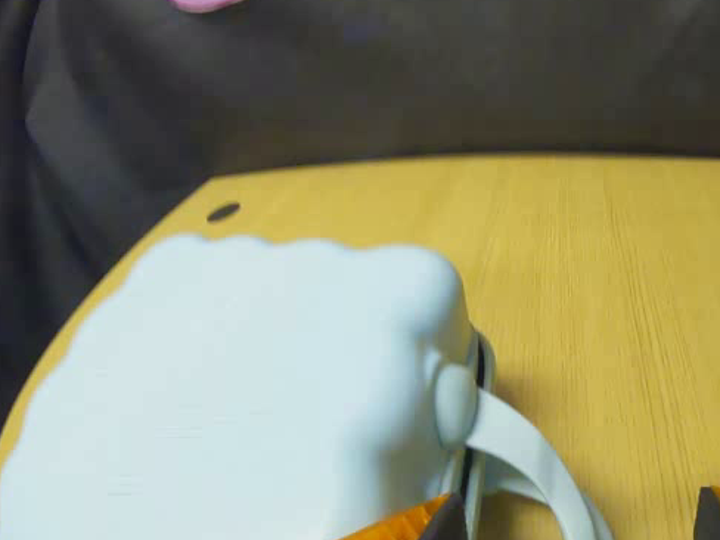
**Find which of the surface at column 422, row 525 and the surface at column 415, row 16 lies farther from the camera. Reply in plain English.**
Between the surface at column 415, row 16 and the surface at column 422, row 525, the one that lies farther from the camera is the surface at column 415, row 16.

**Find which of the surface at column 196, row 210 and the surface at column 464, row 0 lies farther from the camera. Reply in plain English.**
Between the surface at column 464, row 0 and the surface at column 196, row 210, the one that lies farther from the camera is the surface at column 196, row 210.

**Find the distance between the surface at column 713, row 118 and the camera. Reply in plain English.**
From the viewpoint of this photo, the surface at column 713, row 118 is 44.0 cm away.

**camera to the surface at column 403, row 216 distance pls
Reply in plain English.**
The distance between the lens and the surface at column 403, row 216 is 53.9 cm.

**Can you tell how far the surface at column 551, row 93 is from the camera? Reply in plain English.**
From the viewpoint of this photo, the surface at column 551, row 93 is 50.6 cm away.

